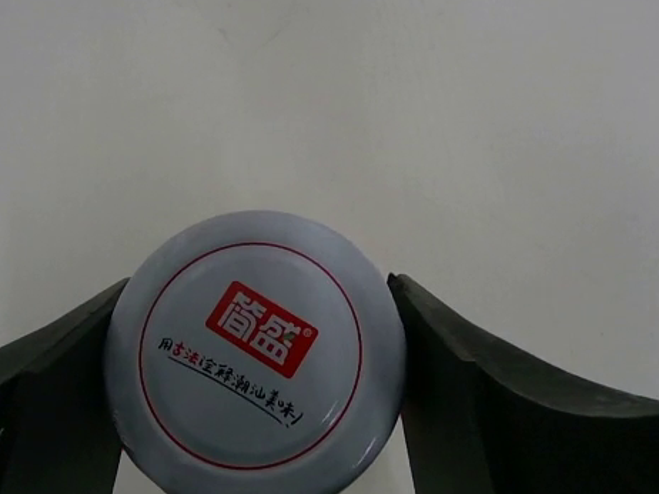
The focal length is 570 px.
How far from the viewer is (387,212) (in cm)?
22.1

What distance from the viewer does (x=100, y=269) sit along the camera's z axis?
0.217 meters

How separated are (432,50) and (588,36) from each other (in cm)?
6.7

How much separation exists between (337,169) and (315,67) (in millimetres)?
52

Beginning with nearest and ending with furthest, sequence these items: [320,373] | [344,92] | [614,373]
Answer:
[320,373], [614,373], [344,92]

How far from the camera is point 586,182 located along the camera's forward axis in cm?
22.3

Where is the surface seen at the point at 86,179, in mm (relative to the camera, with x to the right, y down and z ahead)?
(-103, -29, 231)

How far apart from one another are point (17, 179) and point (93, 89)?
53mm

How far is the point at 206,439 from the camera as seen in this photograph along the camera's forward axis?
0.099m

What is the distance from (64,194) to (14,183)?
25mm

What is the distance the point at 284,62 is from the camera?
0.818ft

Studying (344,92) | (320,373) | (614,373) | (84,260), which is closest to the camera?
(320,373)

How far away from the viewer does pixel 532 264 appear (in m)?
0.212

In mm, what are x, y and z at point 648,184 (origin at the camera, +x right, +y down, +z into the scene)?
(121, -24, 222)

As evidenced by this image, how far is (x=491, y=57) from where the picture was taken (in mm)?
246

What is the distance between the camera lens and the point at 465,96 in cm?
23.9

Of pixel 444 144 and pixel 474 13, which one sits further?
pixel 474 13

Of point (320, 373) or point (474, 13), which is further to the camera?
point (474, 13)

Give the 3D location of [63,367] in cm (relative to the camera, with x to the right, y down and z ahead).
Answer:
(-4.4, 2.0, 9.1)

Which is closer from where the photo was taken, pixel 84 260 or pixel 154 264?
pixel 154 264

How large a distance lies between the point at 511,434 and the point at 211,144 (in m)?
0.193

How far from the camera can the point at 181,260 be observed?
0.109 meters

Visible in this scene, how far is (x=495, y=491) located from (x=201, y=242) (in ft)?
0.219
